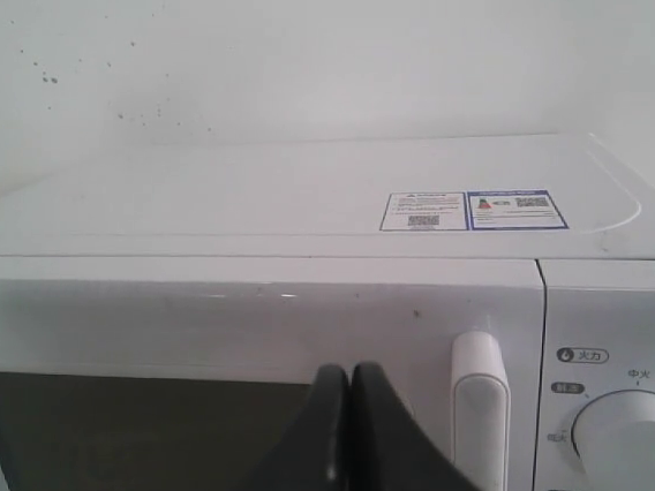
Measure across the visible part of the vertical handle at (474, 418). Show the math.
Real span ~ 2.1 cm
Edges: (452, 418), (507, 418)
Span in pixels = 507 - 452 = 55 px
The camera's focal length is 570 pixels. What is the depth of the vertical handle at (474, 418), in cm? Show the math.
Distance = focal length * real span / span in pixels = 570 * 2.1 / 55 = 21.8 cm
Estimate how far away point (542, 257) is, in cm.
25.4
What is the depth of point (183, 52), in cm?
53.8
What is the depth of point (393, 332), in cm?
24.0
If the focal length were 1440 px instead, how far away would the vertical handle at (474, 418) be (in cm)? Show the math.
Distance = focal length * real span / span in pixels = 1440 * 2.1 / 55 = 55.0 cm
